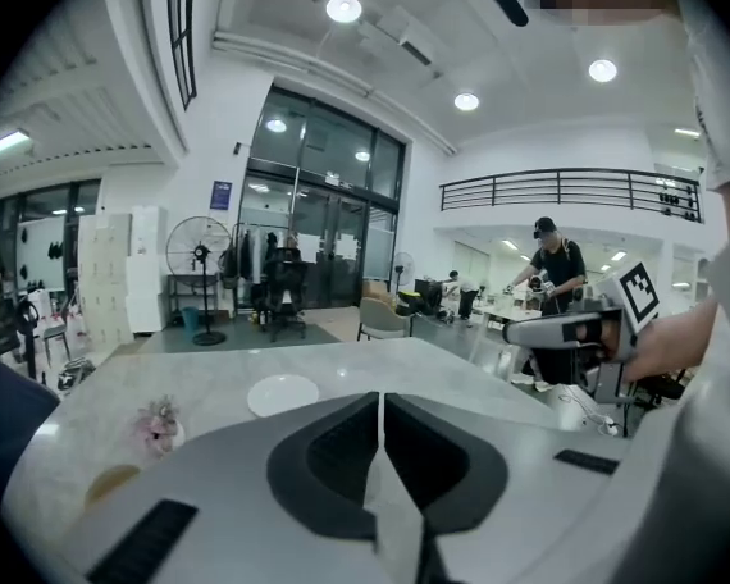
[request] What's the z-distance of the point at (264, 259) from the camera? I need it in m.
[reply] The camera is 2.994 m from the point at (264, 259).
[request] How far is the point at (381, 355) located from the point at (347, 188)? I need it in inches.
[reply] 161.2 in
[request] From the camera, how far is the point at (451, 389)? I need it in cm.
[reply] Looks like 45.6 cm.
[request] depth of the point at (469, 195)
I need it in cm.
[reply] Looks like 438.3 cm.
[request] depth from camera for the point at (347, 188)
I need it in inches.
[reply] Looks like 153.5 in.
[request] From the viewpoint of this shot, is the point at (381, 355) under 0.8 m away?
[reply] Yep
